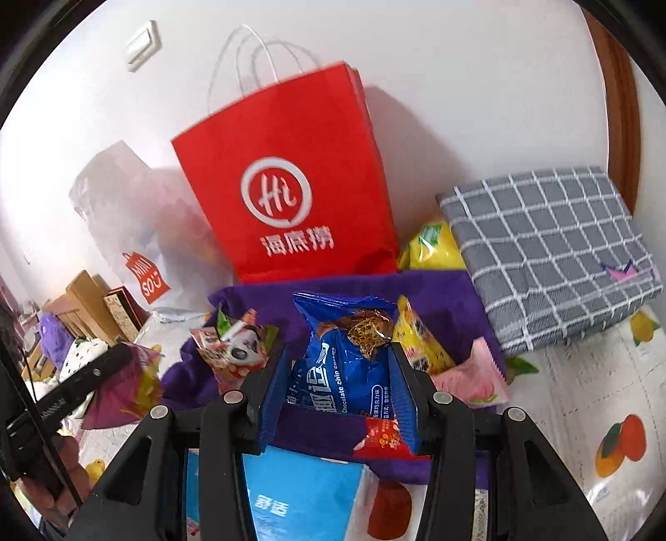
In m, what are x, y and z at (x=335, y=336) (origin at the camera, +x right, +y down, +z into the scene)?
(-0.001, 0.023, 0.110)

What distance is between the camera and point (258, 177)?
9.97 inches

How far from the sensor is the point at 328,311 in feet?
0.400

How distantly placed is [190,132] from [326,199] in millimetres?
184

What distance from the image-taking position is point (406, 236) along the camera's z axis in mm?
400

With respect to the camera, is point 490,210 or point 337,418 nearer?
point 337,418

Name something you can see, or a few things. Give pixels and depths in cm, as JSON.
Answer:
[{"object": "purple cloth", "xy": [437, 299], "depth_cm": 27.1}]

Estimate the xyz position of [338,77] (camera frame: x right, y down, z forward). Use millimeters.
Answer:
(0, -189, 180)

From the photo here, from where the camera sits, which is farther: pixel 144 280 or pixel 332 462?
pixel 144 280

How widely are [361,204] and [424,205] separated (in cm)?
15.5

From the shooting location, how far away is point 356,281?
1.002 feet

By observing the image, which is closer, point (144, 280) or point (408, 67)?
point (408, 67)

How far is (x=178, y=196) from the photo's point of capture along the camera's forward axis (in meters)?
0.327

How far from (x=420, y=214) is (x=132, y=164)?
1.482 ft

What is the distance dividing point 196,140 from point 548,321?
416mm

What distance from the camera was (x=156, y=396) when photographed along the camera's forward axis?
0.160 m

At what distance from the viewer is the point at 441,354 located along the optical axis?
20.7cm

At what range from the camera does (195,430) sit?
63mm
